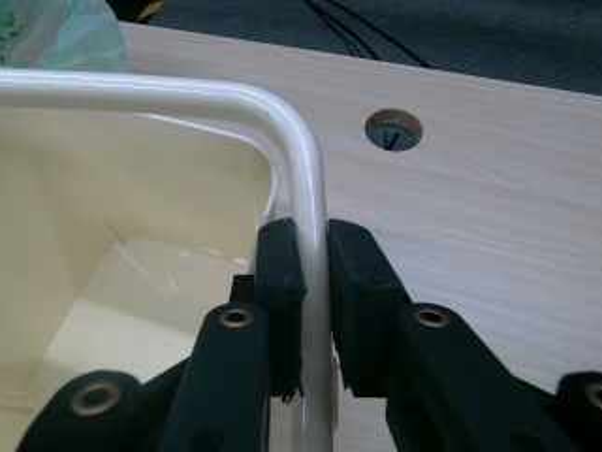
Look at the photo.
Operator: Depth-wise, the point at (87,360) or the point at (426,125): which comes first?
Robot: the point at (87,360)
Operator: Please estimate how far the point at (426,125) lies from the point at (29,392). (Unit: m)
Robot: 0.366 m
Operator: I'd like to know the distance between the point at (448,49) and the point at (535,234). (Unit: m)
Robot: 1.220 m
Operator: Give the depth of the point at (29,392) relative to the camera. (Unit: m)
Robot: 0.255 m
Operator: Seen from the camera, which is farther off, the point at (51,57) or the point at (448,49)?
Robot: the point at (448,49)
